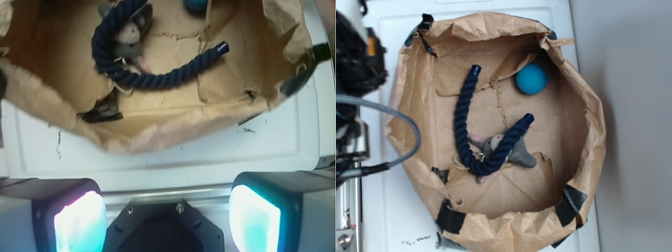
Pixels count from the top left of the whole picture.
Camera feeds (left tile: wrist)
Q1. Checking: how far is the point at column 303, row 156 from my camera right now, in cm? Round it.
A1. 20 centimeters

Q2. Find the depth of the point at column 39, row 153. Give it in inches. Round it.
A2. 9 inches

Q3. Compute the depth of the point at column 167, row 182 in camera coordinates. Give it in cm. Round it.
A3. 21 centimeters

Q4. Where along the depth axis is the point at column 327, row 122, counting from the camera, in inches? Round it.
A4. 8 inches

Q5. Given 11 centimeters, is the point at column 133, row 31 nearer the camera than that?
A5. no

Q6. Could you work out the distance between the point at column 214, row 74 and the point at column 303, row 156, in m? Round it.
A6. 0.15 meters

